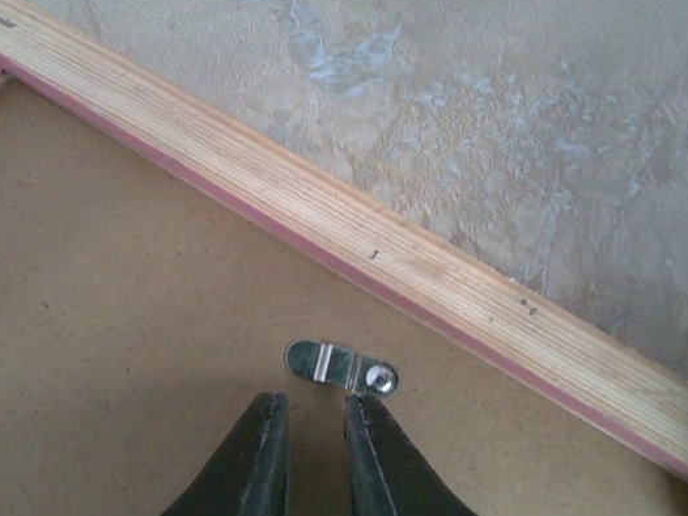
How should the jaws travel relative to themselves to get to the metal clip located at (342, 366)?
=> To get to the metal clip located at (342, 366): 5 millimetres to the right, 3 millimetres up and 13 millimetres forward.
